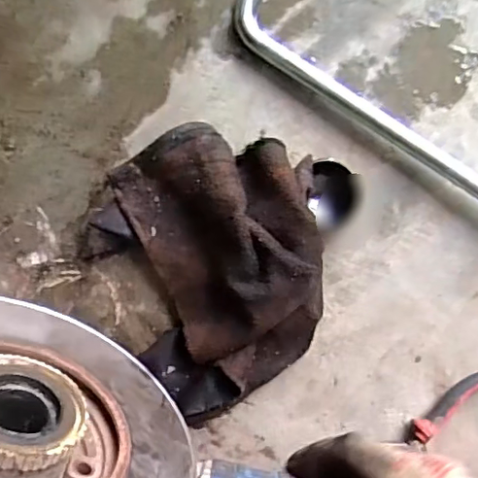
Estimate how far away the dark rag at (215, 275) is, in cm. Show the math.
Endpoints: (146, 146), (296, 361)
Actual size ≈ 20.6 cm
Apparent size = √((296 - 146)² + (361 - 146)²) = 262 px
Focal length ≈ 560 px
Depth = focal length × actual size / apparent size = 560 × 20.6 / 262 = 44.0 cm
